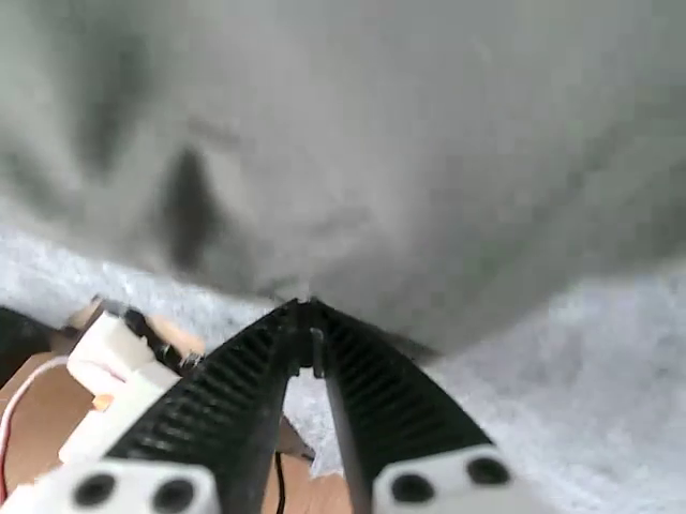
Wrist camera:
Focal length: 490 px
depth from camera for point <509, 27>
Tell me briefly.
3.1 in or so.

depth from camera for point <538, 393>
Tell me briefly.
5.6 in or so.

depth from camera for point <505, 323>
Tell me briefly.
5.0 in or so.

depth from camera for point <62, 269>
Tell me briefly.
8.1 in or so.

